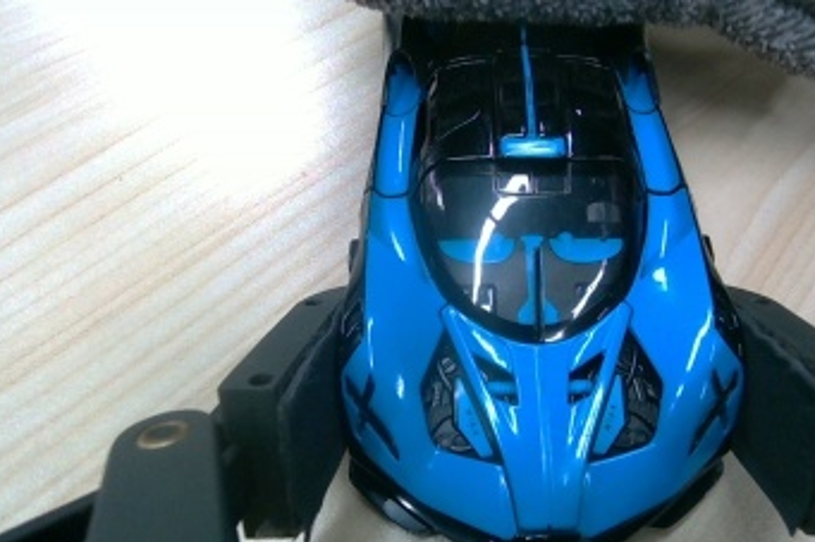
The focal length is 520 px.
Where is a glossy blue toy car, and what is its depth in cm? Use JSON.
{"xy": [541, 378], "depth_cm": 7.5}
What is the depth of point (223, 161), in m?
0.137
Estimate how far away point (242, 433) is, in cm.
6.3
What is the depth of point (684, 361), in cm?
7.5
